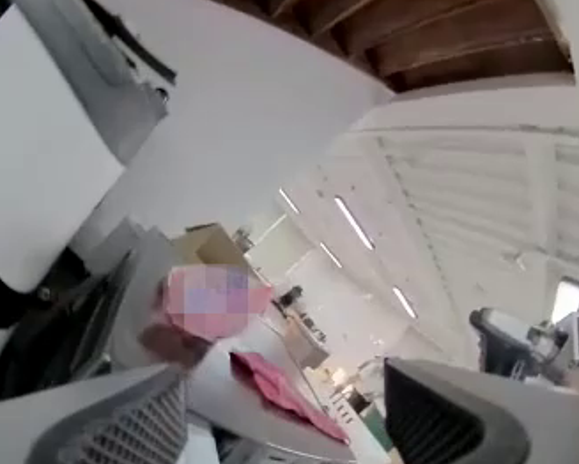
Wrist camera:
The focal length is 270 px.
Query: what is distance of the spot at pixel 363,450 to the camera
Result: 2.29 m
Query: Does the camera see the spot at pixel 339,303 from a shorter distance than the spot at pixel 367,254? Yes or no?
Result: no
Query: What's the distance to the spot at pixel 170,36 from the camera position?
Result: 1.16 m
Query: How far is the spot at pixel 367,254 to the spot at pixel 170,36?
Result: 4.72 m
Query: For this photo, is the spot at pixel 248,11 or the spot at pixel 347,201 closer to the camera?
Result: the spot at pixel 248,11
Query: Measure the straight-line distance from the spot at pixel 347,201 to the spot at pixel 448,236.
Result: 1.79 m
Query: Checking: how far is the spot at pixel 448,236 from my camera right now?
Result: 2.74 m
